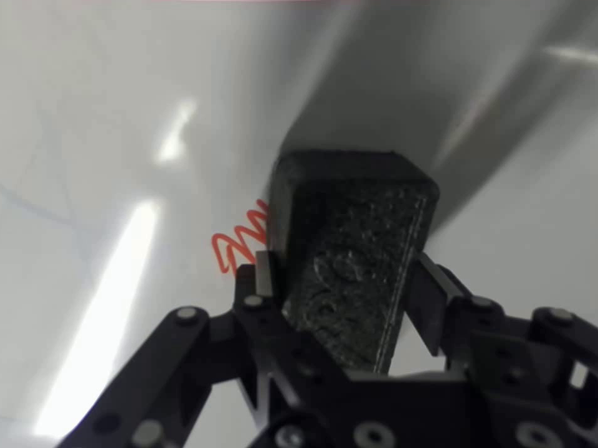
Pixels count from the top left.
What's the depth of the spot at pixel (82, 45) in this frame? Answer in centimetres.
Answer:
Around 12.8 centimetres.
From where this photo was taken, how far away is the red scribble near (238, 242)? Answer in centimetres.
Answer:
Looks like 17.3 centimetres.
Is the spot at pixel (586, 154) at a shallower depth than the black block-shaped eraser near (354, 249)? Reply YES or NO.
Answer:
NO
